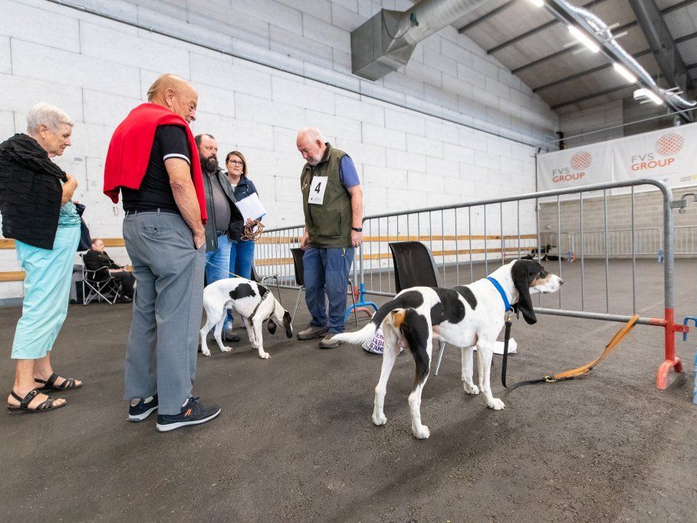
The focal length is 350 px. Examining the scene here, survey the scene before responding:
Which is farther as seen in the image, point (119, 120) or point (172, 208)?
point (119, 120)

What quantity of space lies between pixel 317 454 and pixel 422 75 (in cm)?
1022

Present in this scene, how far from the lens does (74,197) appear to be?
5.04m

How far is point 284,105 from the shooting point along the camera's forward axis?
7176 mm

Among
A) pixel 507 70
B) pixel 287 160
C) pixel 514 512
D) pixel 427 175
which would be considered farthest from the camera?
pixel 507 70

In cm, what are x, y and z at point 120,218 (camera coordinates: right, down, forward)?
(-371, -69, 553)

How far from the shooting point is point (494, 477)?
4.00ft

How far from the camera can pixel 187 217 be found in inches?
57.6

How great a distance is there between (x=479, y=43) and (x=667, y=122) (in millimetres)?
6928

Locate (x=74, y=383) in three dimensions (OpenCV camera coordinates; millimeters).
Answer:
(-1662, 741, 2054)

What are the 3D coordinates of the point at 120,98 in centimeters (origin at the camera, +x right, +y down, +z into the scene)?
(-365, -261, 546)

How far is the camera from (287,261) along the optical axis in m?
6.47

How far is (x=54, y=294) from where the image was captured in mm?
1759

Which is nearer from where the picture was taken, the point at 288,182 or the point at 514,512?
the point at 514,512

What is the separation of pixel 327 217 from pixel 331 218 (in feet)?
0.13

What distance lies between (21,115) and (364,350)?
230 inches

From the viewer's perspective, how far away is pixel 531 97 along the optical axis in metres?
13.3

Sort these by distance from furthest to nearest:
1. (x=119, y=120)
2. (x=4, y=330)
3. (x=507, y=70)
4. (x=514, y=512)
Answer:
(x=507, y=70) → (x=119, y=120) → (x=4, y=330) → (x=514, y=512)

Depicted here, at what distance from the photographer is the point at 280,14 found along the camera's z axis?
699 cm

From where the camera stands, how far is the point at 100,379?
2208 mm

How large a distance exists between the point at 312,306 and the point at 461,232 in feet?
28.2

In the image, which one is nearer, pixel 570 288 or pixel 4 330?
pixel 4 330

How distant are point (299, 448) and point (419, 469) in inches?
18.7
